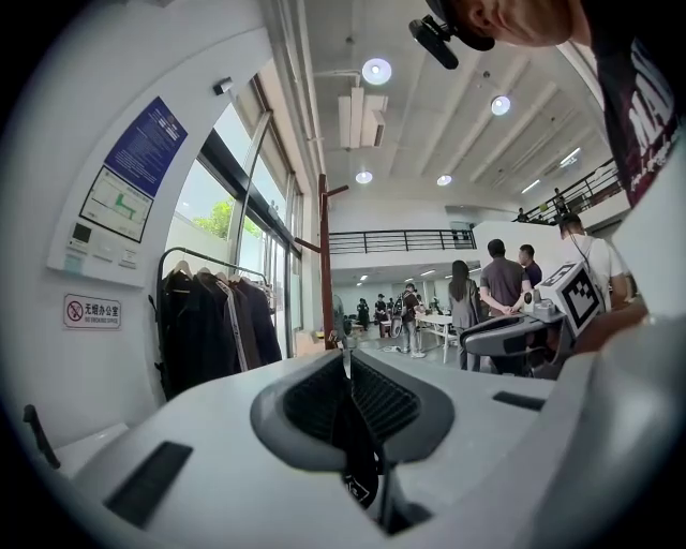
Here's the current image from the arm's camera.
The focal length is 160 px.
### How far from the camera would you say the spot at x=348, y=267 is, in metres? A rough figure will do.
5.24 m.

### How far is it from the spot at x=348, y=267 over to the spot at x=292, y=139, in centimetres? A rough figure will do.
382 cm.

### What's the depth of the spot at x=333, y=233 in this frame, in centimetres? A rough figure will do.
548 cm.

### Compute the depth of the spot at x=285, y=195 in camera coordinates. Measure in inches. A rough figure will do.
137 in.

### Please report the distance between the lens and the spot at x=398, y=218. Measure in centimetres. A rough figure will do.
535 cm.

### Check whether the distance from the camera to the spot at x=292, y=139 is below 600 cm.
Yes.

